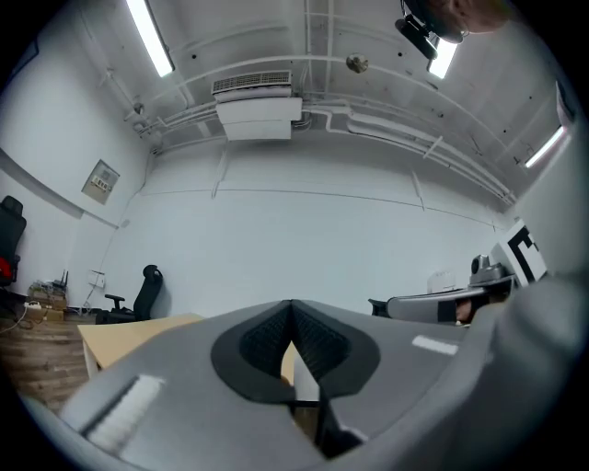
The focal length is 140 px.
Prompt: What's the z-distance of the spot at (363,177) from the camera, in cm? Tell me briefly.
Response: Approximately 157 cm.

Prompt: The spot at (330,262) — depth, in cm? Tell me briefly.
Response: Roughly 122 cm.

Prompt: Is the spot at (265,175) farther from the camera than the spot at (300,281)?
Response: Yes.

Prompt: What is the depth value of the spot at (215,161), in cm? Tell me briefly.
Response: 171 cm from the camera.

